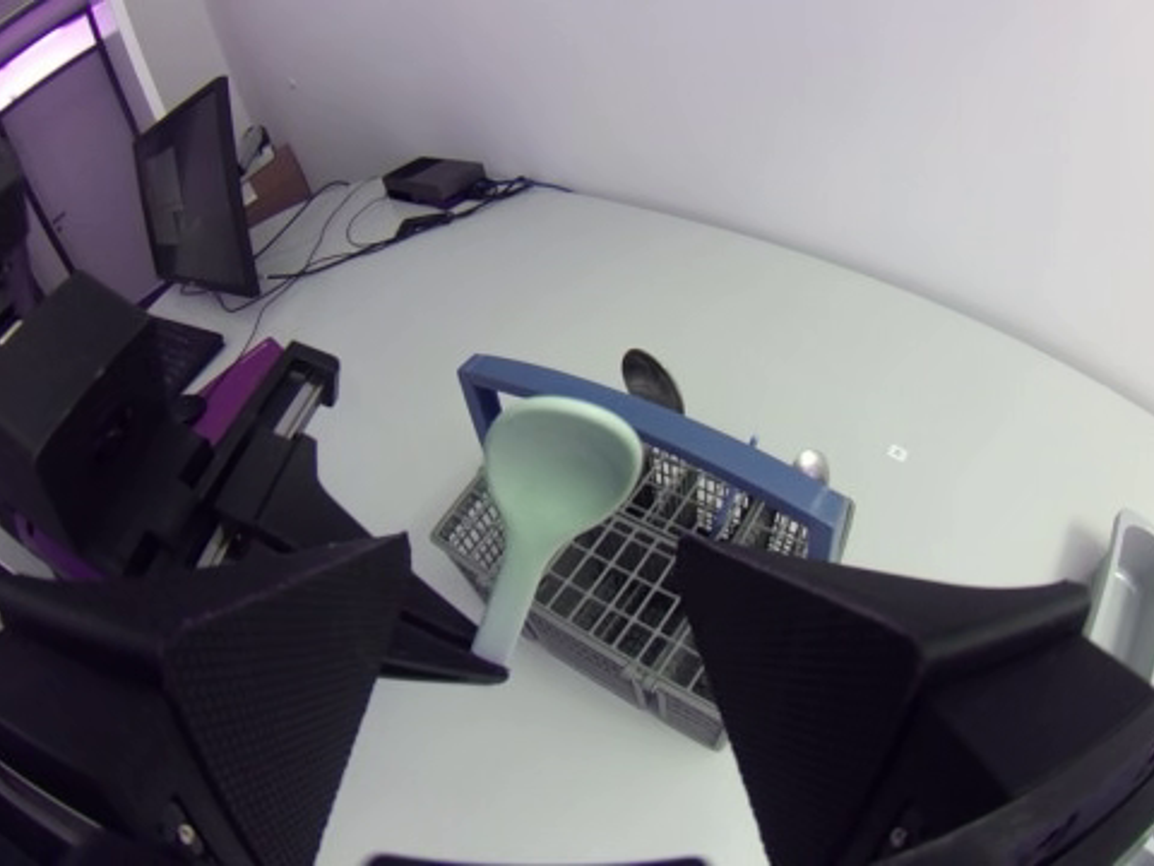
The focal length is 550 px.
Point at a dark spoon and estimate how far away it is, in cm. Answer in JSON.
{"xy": [650, 374], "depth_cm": 26.4}
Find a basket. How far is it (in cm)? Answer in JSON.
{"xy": [643, 566], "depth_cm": 28.7}
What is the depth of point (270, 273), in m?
1.024
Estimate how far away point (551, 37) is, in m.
0.735
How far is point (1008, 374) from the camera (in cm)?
44.8
